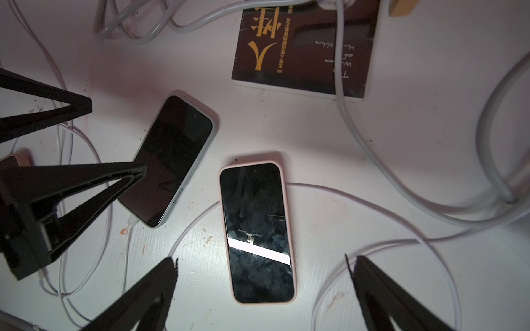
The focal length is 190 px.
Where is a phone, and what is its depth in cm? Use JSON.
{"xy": [258, 242], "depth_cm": 20.8}
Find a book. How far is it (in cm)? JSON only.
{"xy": [284, 56], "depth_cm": 20.5}
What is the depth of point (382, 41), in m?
0.20
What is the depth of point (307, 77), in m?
0.20
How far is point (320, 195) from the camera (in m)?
0.21
